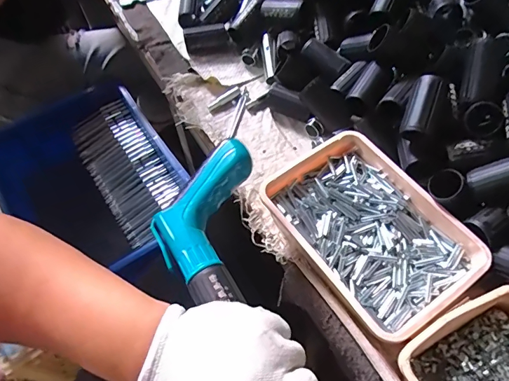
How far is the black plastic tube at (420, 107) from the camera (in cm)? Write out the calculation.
Edges: (432, 74), (410, 140)
Actual size ~ 7.0 cm
Size in pixels = sqrt((432 - 410)**2 + (140 - 74)**2) = 70 px
Focal length ~ 390 px
Distance = focal length * actual size / size in pixels = 390 * 7.0 / 70 = 39.0 cm
